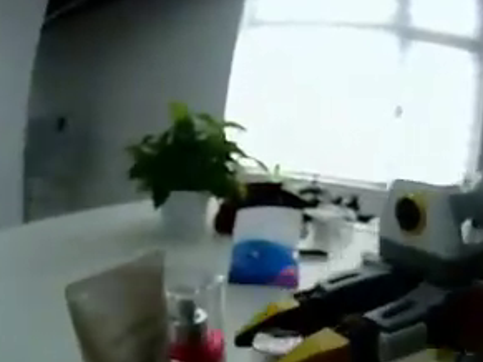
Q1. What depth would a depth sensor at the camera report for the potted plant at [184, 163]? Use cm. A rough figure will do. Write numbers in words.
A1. Ninety-five centimetres

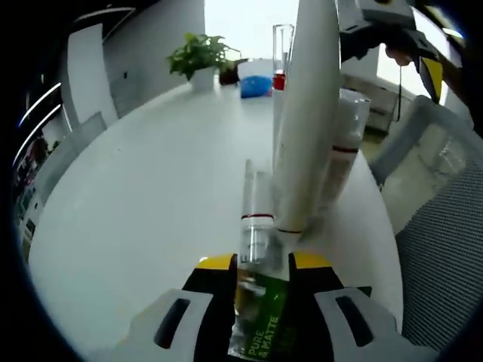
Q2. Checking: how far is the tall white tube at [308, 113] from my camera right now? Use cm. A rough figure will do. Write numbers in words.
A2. Five centimetres

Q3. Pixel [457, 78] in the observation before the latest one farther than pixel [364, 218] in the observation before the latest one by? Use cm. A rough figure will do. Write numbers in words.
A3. Forty-eight centimetres

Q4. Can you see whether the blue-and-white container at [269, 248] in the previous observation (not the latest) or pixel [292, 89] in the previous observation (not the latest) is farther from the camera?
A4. Pixel [292, 89] in the previous observation (not the latest)

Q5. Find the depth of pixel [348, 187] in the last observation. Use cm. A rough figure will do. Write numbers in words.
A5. Eighteen centimetres

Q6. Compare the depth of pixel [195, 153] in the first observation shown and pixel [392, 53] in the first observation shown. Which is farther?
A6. Pixel [392, 53] in the first observation shown

